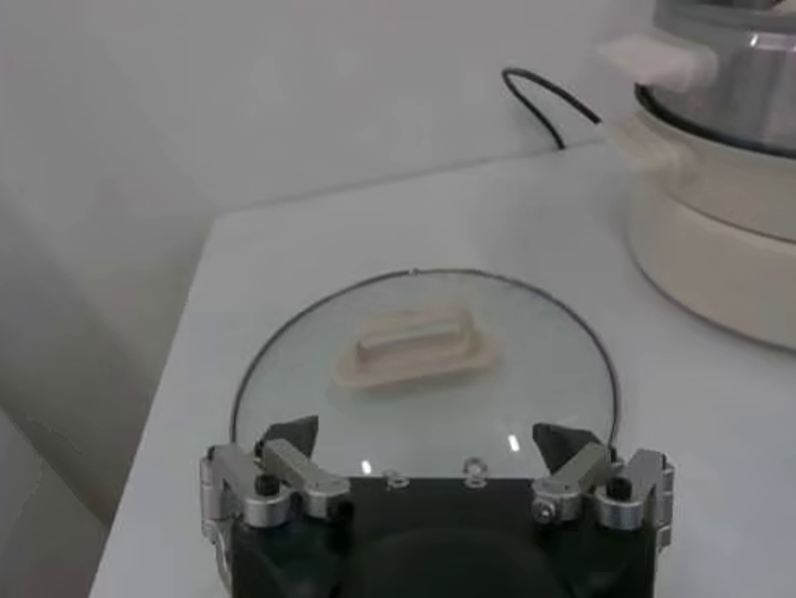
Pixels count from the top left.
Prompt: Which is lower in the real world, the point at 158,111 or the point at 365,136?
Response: the point at 365,136

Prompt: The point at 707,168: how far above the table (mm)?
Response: about 125 millimetres

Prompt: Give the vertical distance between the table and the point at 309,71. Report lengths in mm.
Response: about 147 millimetres

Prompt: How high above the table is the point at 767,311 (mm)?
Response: about 36 millimetres

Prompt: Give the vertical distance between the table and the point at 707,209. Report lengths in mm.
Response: about 93 millimetres

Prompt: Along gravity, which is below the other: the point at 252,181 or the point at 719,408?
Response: the point at 719,408

